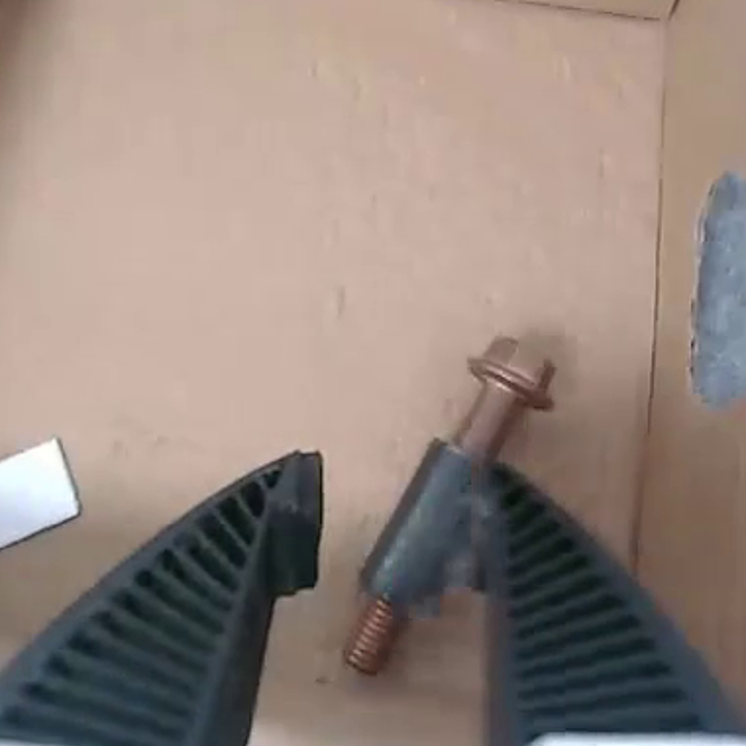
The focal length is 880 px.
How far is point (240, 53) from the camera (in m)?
0.23
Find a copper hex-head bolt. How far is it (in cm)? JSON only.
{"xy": [409, 556], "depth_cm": 17.7}
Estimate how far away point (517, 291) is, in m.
0.21
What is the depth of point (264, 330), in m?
0.21
